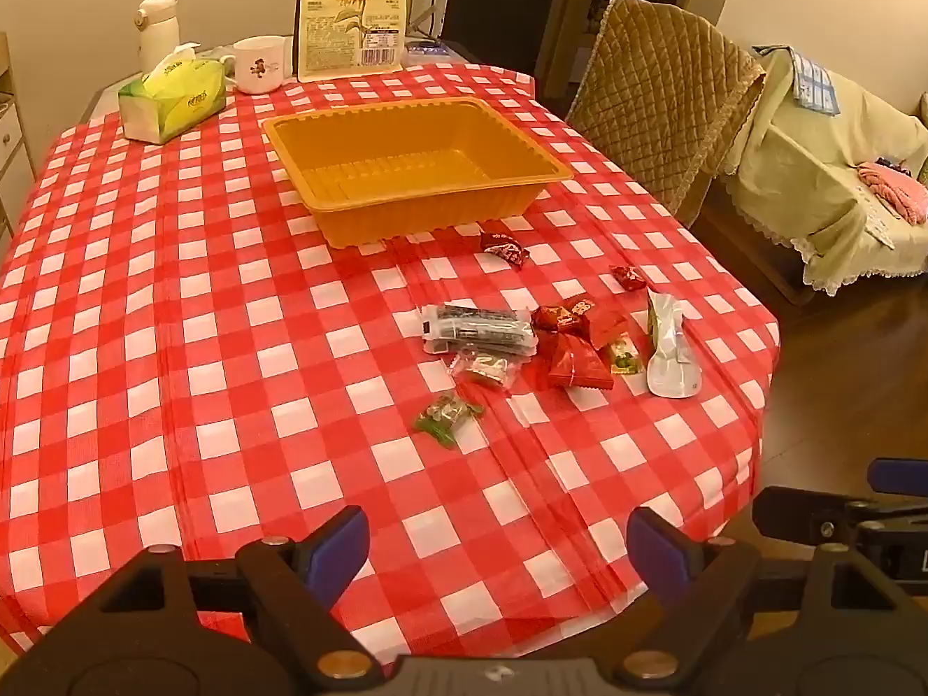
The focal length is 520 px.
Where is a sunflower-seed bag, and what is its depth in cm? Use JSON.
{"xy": [354, 12], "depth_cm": 68.9}
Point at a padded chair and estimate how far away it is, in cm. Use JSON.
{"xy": [659, 91], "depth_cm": 98.5}
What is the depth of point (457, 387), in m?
0.386
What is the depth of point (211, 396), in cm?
33.7
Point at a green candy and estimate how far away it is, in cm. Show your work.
Position in the image: (445, 417)
Edge pixels: (433, 436), (462, 397)
Size in the image = √((462 - 433)² + (436 - 397)²) = 49 px
Real size ≈ 3.4 cm
Distance = focal length × real size / size in the image = 520 × 3.4 / 49 = 36.1 cm
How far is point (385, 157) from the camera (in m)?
0.575
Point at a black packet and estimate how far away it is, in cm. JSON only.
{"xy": [477, 327], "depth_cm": 39.6}
